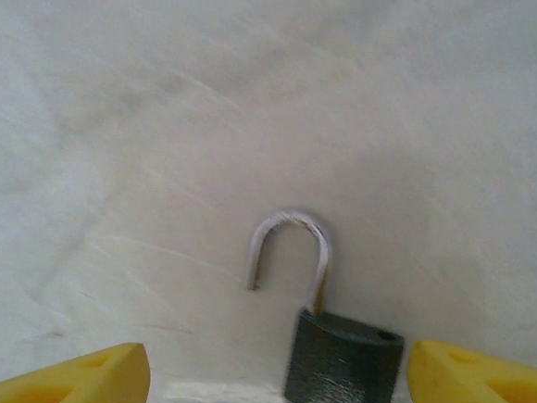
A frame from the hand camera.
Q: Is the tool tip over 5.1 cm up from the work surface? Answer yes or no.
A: No.
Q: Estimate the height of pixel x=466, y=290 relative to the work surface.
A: Roughly 0.0 cm.
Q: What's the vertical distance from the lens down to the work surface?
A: Roughly 11.4 cm.
